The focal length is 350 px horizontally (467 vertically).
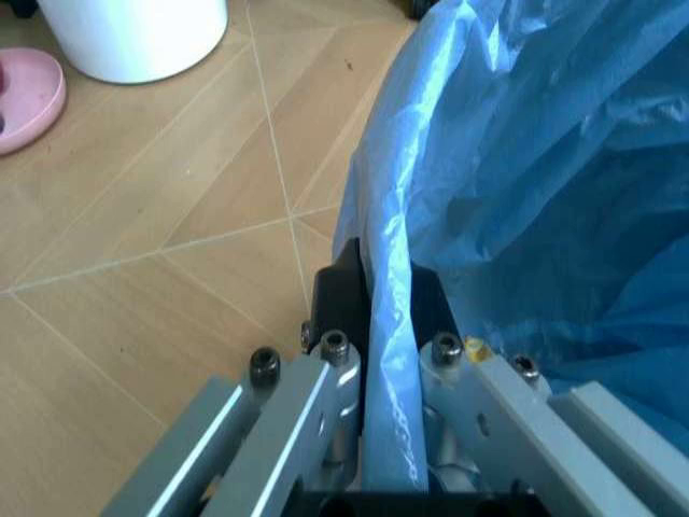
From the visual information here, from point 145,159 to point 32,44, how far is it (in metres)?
0.385

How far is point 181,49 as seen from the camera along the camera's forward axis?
0.683 metres

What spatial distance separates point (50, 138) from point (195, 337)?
1.401ft

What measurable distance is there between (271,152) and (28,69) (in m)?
0.491

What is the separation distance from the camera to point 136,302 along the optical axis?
1.612 ft

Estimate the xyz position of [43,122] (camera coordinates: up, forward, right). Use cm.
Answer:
(18.2, 60.7, -52.2)

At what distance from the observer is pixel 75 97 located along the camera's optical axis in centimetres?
66.8

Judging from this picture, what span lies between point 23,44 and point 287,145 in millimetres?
599

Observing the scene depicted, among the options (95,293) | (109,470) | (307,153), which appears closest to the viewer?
(109,470)

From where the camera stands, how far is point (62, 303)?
0.485m

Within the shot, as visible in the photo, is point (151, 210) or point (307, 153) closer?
point (151, 210)

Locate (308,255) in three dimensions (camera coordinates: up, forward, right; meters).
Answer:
(0.006, 0.540, -0.049)

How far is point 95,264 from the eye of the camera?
51.3cm

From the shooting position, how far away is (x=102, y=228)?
0.541 metres

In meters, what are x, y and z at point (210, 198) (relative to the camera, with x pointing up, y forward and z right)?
(0.077, 0.578, -0.216)

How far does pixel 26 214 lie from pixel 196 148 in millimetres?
268

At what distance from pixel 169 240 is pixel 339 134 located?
0.331m

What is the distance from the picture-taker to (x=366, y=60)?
0.768m

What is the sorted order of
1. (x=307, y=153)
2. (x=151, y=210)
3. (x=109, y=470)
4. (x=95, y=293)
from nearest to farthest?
(x=109, y=470) → (x=95, y=293) → (x=151, y=210) → (x=307, y=153)

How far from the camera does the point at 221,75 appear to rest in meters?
0.718

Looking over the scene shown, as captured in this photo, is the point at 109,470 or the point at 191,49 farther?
the point at 191,49

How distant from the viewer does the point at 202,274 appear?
1.694ft

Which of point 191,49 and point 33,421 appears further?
point 191,49
